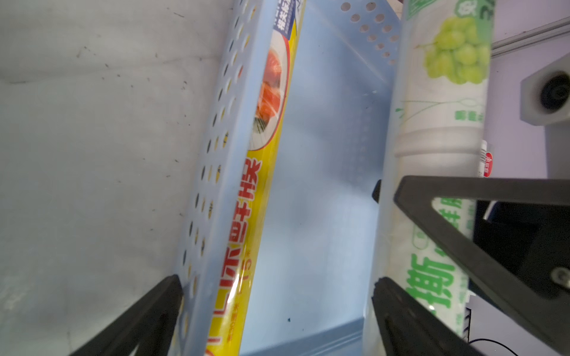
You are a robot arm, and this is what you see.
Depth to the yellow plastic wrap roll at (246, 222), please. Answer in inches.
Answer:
Roughly 4.4 in.
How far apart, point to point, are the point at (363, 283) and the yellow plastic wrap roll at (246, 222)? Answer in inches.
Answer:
About 8.3 in.
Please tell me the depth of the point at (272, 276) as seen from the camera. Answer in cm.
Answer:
16.8 cm from the camera.
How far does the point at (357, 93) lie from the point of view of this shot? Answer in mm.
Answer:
Roughly 228 mm from the viewpoint.
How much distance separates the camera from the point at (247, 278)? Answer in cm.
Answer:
Roughly 11.5 cm.
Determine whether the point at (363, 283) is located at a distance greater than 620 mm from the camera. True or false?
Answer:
false
